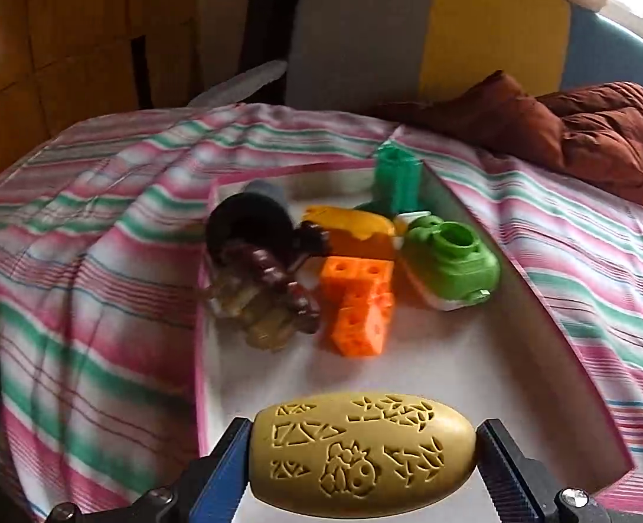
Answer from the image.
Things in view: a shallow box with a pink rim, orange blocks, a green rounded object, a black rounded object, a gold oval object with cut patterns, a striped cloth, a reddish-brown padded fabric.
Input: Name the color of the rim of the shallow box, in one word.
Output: Pink
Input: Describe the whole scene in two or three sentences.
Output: A shallow white box with a pink rim sits on a pink, green and white striped cloth, holding a cluster of small orange, green, black and brownish objects. In the foreground, a gold oval object with carved patterns is between the two dark fingers of a gripper. Reddish-brown padded fabric and a panel with grey, yellow and blue sections are in the background.
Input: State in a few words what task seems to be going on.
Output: Moving small objects into or out of a box
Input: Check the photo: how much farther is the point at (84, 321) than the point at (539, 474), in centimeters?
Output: 14.0
